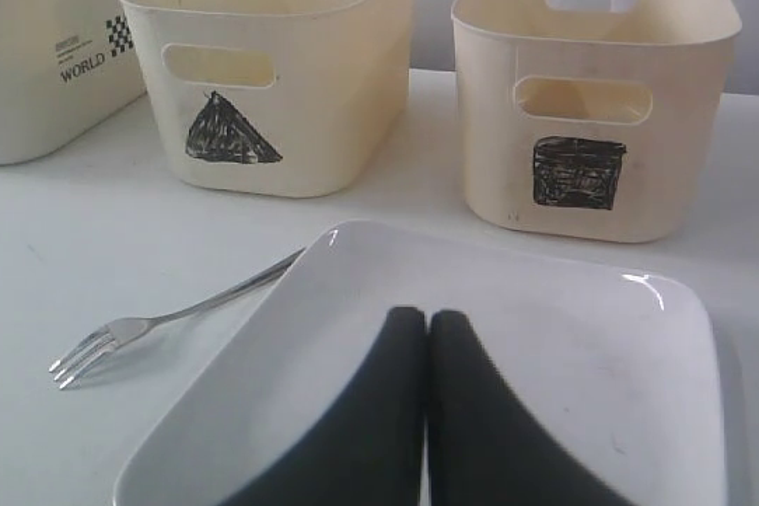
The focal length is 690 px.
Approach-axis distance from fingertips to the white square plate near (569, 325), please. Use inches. Something like 8.8 in.
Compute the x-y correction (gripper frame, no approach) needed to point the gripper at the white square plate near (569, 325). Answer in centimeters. The gripper should go 8.1 cm to the right and 13.9 cm down.
